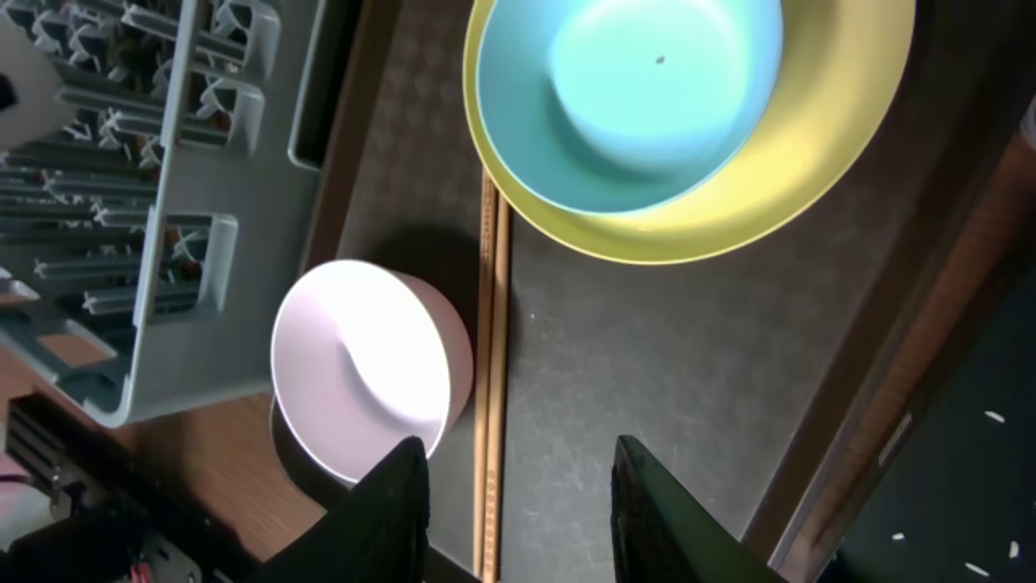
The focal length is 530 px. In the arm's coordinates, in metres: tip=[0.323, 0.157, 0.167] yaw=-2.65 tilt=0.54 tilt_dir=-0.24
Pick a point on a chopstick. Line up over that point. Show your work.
Chopstick: pixel (494, 285)
Where the gripper would land: (662, 336)
Error right in the picture ≈ -0.089 m
Error up in the picture ≈ 0.023 m
Picture right, in the arm's axes = (cos(yaw), sin(yaw)) = (cos(-2.65), sin(-2.65)) = (-0.882, -0.472)
Picture up, in the arm's axes = (-sin(yaw), cos(yaw)) = (0.472, -0.882)
Move = error right * picture right + error up * picture up = -0.089 * (-0.882, -0.472) + 0.023 * (0.472, -0.882) = (0.089, 0.022) m
Target = tip + move = (0.323, 0.157) + (0.089, 0.022) = (0.412, 0.179) m
Distance to move = sqrt(0.089^2 + 0.022^2) = 0.092 m
Lined up to begin with (within 0.02 m)? 0.092 >= 0.02, so no
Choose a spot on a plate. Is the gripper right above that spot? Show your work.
Plate: pixel (847, 34)
Where the gripper would land: (662, 336)
Error right in the picture ≈ 0.070 m
Error up in the picture ≈ 0.127 m
Picture right, in the arm's axes = (cos(yaw), sin(yaw)) = (cos(-2.65), sin(-2.65)) = (-0.882, -0.472)
Picture up, in the arm's axes = (-sin(yaw), cos(yaw)) = (0.472, -0.882)
Move = error right * picture right + error up * picture up = 0.070 * (-0.882, -0.472) + 0.127 * (0.472, -0.882) = (-0.002, -0.145) m
Target = tip + move = (0.323, 0.157) + (-0.002, -0.145) = (0.321, 0.012) m
Distance to move = sqrt((-0.002)^2 + (-0.145)^2) = 0.145 m
Lined up (within 0.02 m)? 0.145 >= 0.02, so no
